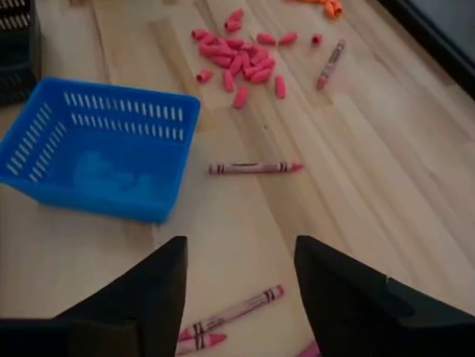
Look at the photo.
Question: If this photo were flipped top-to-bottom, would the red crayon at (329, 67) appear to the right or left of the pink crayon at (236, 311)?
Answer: right

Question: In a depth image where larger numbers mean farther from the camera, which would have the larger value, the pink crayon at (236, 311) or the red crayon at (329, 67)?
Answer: the red crayon

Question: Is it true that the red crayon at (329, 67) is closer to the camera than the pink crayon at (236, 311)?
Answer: no

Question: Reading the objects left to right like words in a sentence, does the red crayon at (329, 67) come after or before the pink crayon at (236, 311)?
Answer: after

